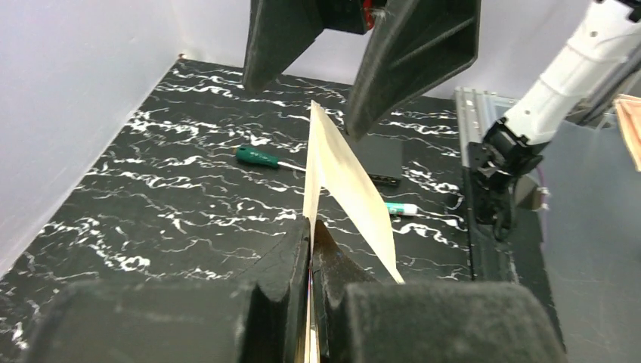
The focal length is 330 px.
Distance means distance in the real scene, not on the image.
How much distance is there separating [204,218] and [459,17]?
50.2 cm

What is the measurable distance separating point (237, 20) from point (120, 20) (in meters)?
0.251

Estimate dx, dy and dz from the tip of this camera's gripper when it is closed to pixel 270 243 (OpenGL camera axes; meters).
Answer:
(-0.069, -0.078, -0.389)

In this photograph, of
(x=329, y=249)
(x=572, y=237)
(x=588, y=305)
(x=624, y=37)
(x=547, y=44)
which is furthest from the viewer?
(x=547, y=44)

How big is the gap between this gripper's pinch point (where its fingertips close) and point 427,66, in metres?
0.100

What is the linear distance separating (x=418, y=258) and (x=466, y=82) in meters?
0.498

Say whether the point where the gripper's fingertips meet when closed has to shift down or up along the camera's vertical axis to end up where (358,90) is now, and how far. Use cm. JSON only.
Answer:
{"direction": "up", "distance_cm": 6.1}

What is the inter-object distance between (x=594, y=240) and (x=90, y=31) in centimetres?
97.2

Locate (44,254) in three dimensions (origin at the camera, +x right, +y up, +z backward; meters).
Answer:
(-0.427, -0.110, -0.511)

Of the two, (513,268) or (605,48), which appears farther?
(513,268)

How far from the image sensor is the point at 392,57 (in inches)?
5.88

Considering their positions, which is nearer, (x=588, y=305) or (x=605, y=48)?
(x=605, y=48)

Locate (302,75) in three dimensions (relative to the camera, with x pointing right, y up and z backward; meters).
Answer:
(-0.030, 0.277, -0.828)

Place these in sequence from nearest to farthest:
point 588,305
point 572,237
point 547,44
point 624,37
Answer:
point 624,37, point 588,305, point 572,237, point 547,44

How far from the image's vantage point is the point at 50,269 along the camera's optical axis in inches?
19.54

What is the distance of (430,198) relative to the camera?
608 millimetres

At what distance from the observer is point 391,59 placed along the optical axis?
14.9 centimetres

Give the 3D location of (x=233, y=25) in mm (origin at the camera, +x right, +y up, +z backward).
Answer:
(-196, 386, -788)

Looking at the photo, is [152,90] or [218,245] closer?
[218,245]

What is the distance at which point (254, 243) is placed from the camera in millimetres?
536

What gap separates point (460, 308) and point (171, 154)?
0.686 m

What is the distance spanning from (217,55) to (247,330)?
92.4cm

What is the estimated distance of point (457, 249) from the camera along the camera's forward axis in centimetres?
54.7

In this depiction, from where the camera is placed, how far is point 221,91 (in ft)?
2.522

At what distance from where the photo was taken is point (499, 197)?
595 millimetres

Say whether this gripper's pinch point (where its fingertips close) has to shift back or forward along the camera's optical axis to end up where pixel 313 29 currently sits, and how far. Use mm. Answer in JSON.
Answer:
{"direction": "forward", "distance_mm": 79}

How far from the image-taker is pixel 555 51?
698 millimetres
